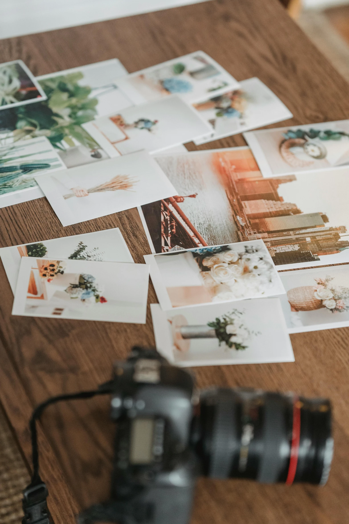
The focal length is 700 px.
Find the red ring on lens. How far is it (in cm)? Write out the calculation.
Position in the image: (294, 442)
Edge pixels: (290, 484), (297, 397)
Size in pixels = sqrt((297 - 290)**2 + (484 - 397)**2) = 87 px
True size ~ 7.8 cm
Depth = focal length * true size / size in pixels = 700 * 7.8 / 87 = 62.8 cm
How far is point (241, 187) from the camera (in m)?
0.877
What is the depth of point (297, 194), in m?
0.875
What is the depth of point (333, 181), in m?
0.895
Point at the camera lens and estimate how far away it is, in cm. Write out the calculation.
Position in the image: (264, 436)
Edge pixels: (197, 427), (332, 446)
Size in pixels = sqrt((332 - 197)**2 + (446 - 427)**2) = 136 px
True size ~ 12.1 cm
Depth = focal length * true size / size in pixels = 700 * 12.1 / 136 = 62.3 cm
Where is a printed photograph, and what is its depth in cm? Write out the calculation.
Position in the image: (105, 187)
Edge pixels: (47, 198), (166, 177)
Size in pixels = sqrt((166 - 47)**2 + (198 - 177)**2) = 121 px
True size ~ 14.8 cm
Depth = focal length * true size / size in pixels = 700 * 14.8 / 121 = 85.6 cm
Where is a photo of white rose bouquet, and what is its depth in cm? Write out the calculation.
Position in the image: (214, 274)
Edge pixels: (152, 278), (276, 271)
Size in pixels = sqrt((276 - 152)**2 + (278 - 271)**2) = 124 px
True size ~ 14.0 cm
Depth = focal length * true size / size in pixels = 700 * 14.0 / 124 = 79.0 cm
